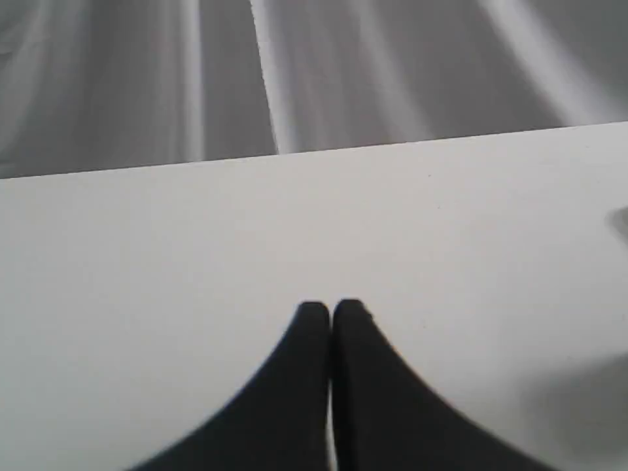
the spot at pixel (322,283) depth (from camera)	46 cm.
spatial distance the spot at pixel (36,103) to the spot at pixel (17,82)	4 cm.
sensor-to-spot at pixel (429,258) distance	48 cm.
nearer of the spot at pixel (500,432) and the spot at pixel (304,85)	The spot at pixel (500,432).
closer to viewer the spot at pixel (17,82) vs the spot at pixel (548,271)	The spot at pixel (548,271).
